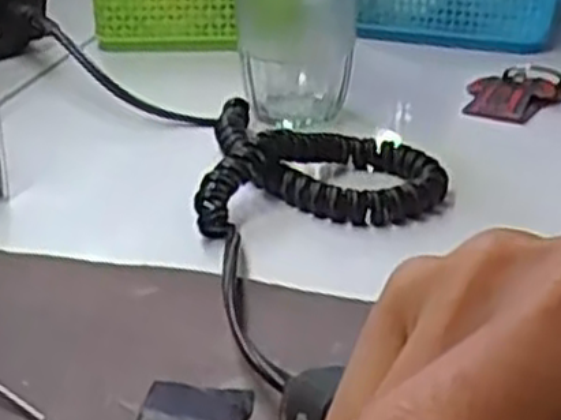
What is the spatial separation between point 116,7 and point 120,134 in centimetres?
11.8

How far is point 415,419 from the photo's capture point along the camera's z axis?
12.9 cm

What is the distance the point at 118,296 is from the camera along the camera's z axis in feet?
1.15

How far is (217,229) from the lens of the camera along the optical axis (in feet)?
1.29

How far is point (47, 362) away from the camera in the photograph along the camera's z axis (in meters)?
0.31

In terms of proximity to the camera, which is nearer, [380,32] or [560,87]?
[560,87]

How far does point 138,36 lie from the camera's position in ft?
1.97

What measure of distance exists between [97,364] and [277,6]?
24.9 centimetres

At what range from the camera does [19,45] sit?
0.60m

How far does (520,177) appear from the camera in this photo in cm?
51.0

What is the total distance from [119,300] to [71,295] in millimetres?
19

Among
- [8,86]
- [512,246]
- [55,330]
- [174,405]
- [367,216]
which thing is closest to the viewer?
[512,246]

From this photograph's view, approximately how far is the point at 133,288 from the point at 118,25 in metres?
0.29

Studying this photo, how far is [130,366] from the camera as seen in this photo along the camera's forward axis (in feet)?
1.03

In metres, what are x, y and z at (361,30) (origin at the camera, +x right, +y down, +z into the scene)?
(0.051, -0.114, 0.620)

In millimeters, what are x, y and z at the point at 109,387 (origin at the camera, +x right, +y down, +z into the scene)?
(-53, 56, 305)

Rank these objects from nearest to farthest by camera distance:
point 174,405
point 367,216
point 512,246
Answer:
point 512,246, point 174,405, point 367,216

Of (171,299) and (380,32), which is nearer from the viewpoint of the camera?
(171,299)

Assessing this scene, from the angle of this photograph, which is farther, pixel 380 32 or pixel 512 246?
pixel 380 32

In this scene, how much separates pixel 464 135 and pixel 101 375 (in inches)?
10.38

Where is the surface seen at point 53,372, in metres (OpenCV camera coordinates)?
(-0.072, 0.052, 0.308)

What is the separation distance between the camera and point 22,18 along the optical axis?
578 mm

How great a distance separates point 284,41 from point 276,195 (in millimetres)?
116
